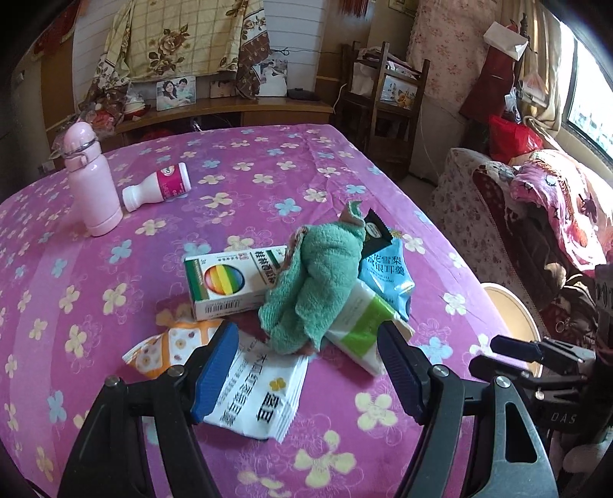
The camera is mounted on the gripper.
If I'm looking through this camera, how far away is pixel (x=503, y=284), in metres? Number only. 0.605
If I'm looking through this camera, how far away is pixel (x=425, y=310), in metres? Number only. 0.238
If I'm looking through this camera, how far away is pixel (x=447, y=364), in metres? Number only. 0.193
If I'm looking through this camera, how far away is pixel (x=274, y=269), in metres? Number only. 0.210
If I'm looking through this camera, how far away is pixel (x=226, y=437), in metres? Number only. 0.134
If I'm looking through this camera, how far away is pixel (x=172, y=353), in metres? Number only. 0.146
